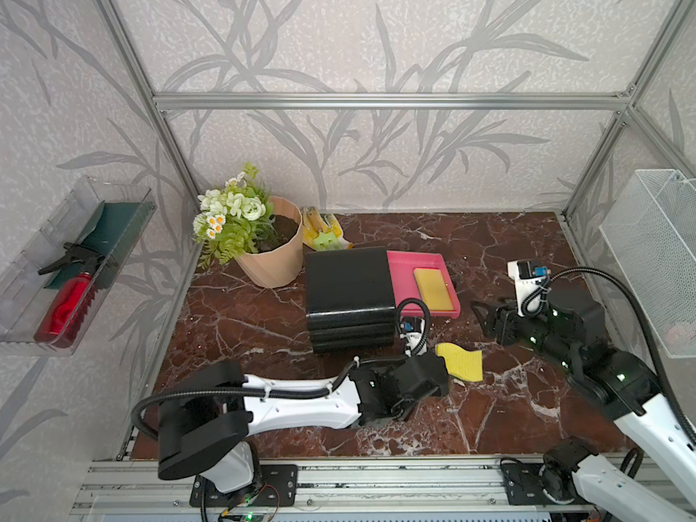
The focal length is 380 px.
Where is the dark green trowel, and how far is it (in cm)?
(108, 234), 74.1 cm
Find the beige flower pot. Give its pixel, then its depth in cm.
(274, 266), 94.3 cm
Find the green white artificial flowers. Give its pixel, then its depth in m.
(230, 218), 0.813 m
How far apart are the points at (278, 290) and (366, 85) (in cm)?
58.1
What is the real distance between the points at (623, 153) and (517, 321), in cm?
69.4
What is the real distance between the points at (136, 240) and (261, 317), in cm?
36.3
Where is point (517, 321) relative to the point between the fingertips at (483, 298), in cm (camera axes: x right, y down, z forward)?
2.7, 2.4, -9.5
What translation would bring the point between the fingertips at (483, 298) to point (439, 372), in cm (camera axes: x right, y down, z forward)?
-10.7, 9.7, -13.0
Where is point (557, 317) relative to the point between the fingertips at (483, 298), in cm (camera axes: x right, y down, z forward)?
4.6, -0.1, -19.1
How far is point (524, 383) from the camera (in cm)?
88.5
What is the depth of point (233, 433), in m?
0.415
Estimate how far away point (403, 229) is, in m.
1.189
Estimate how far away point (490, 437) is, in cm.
81.1
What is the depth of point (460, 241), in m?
1.166
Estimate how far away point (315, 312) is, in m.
0.794
